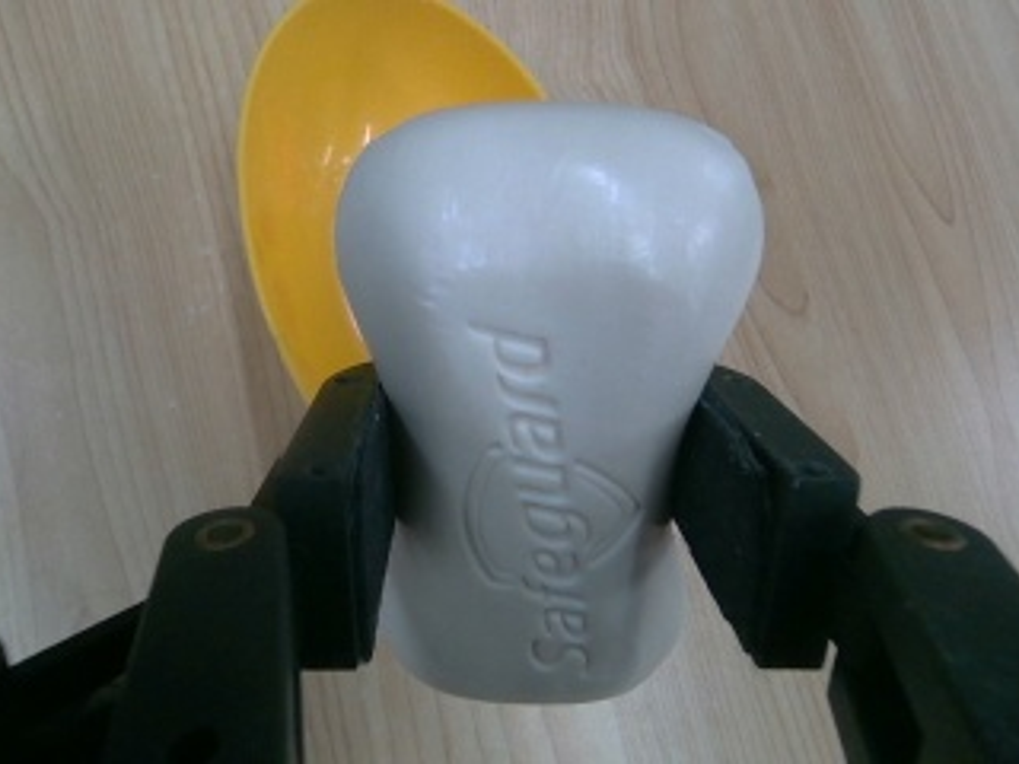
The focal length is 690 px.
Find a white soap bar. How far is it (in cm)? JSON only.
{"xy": [549, 224], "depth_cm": 7.7}
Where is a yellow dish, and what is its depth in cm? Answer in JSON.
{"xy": [332, 74], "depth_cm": 16.8}
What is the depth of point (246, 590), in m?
0.060
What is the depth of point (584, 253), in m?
0.077
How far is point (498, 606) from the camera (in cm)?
9.3
